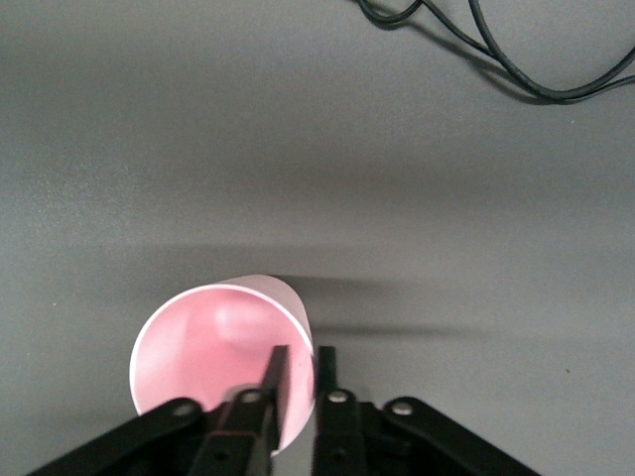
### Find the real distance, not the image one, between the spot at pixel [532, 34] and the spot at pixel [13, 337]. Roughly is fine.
The spot at pixel [532, 34] and the spot at pixel [13, 337] are 37 centimeters apart.

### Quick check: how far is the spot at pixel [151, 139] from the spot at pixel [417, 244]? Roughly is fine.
From the spot at pixel [151, 139] to the spot at pixel [417, 244] it is 17 centimeters.

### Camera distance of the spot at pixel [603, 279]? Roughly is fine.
The spot at pixel [603, 279] lies at roughly 23 centimeters from the camera.

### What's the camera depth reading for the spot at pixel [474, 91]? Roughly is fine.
The photo places the spot at pixel [474, 91] at a depth of 23 centimeters.

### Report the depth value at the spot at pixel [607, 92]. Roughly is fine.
The spot at pixel [607, 92] is at a depth of 23 centimeters.

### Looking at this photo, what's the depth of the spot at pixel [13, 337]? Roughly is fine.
The camera sees the spot at pixel [13, 337] at a depth of 24 centimeters.

